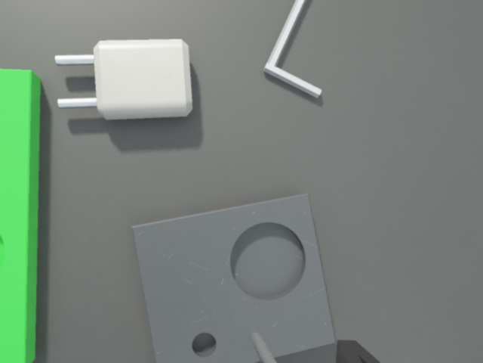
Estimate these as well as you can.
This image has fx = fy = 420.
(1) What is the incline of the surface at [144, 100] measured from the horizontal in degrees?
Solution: 5
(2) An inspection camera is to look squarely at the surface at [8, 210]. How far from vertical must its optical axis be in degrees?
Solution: 0
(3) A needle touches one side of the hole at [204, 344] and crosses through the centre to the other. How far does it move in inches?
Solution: 0.4
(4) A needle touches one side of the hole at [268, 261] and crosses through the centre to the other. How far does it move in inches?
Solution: 1.4
